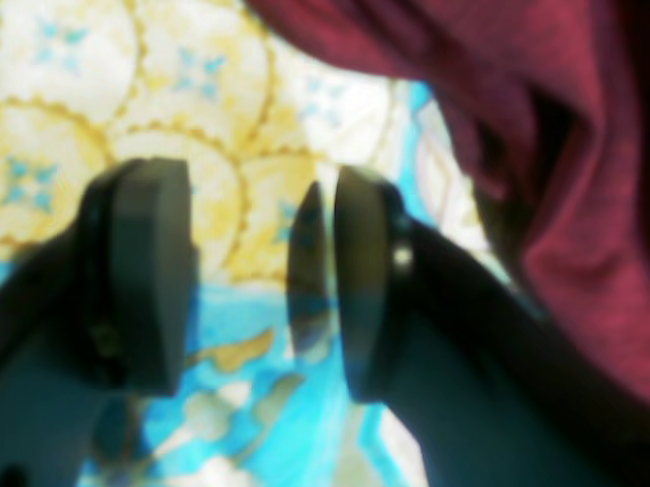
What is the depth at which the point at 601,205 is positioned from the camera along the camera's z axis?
129mm

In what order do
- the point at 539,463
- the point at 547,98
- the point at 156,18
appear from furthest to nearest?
the point at 547,98, the point at 156,18, the point at 539,463

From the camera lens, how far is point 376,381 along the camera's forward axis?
9.5cm

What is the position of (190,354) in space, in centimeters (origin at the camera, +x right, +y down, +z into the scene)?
(-2.9, 2.4, 11.8)

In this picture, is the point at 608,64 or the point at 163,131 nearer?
the point at 163,131

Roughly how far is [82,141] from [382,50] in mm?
68

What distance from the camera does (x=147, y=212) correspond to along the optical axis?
77mm

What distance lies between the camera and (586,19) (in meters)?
0.132

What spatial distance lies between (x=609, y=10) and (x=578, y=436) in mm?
112

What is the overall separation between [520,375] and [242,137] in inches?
2.89

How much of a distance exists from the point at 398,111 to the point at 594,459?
8.8 cm

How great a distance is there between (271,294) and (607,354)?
7.6cm

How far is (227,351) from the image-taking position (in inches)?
4.74

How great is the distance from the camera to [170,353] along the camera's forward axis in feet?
0.290

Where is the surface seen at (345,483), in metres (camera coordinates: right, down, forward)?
(0.004, 0.056, 0.133)

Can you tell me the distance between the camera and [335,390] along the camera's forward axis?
0.130 meters

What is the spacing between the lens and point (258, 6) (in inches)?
4.54

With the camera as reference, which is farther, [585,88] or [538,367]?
[585,88]

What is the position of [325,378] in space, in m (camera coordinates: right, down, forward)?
(-0.001, 0.031, 0.129)

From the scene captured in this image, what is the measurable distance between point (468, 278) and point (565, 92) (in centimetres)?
6.4

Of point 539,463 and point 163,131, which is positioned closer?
point 539,463

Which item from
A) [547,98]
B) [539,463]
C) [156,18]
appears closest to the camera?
[539,463]

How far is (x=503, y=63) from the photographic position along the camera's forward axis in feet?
0.409
